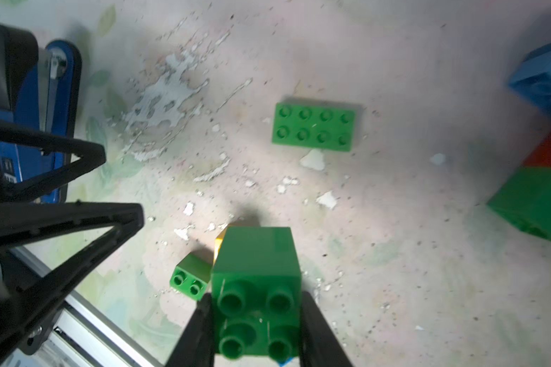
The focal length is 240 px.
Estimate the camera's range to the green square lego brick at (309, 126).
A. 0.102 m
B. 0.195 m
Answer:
B
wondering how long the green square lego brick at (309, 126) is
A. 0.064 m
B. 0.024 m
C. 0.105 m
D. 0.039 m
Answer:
A
